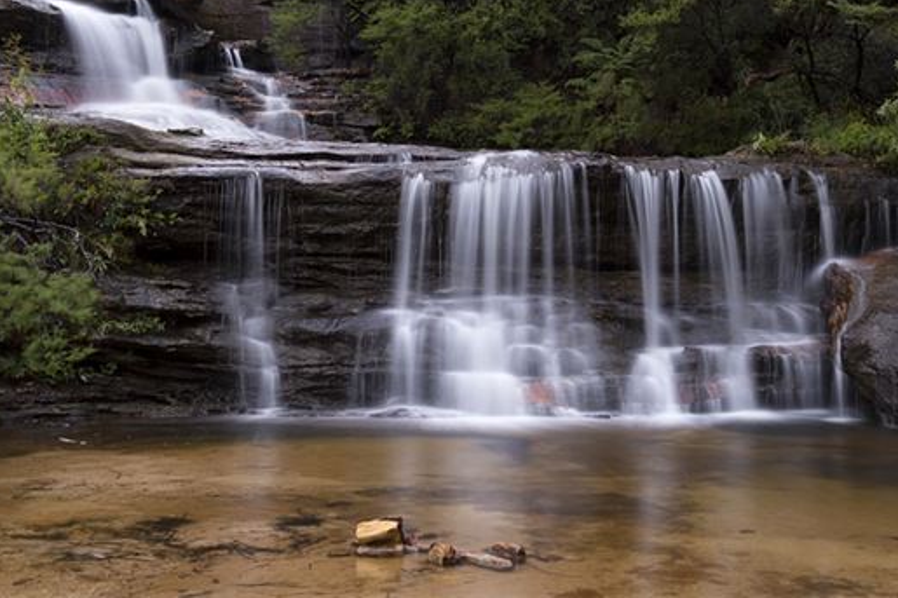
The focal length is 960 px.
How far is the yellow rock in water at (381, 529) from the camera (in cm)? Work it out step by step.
Edges: (352, 533), (403, 530)
Physical size ≈ 30.7 cm
Size in pixels = √((403 − 352)² + (533 − 530)²) = 51 px
Distance from the camera = focal length × physical size ÷ size in pixels = 960 × 30.7 ÷ 51 = 577.9 cm
